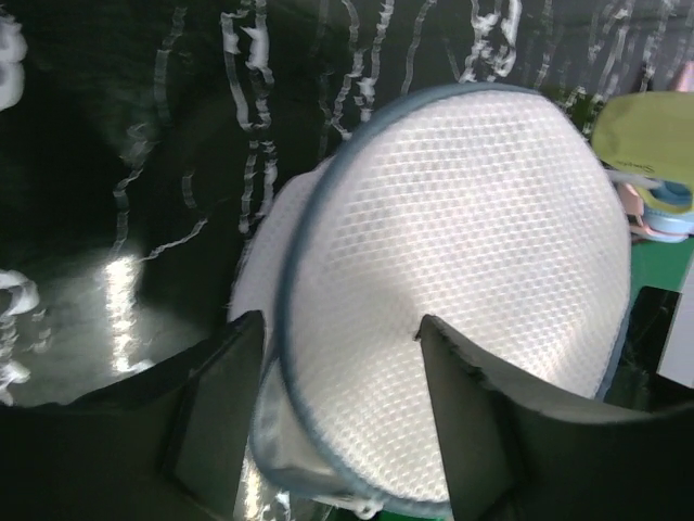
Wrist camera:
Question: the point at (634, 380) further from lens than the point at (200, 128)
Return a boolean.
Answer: true

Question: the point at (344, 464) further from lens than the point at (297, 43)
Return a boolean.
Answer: false

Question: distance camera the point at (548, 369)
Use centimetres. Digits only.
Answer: 17.8

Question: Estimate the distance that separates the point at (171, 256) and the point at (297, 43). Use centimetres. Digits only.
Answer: 10.8

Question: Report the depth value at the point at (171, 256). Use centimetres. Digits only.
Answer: 18.0

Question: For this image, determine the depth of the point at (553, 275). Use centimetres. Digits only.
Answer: 17.4

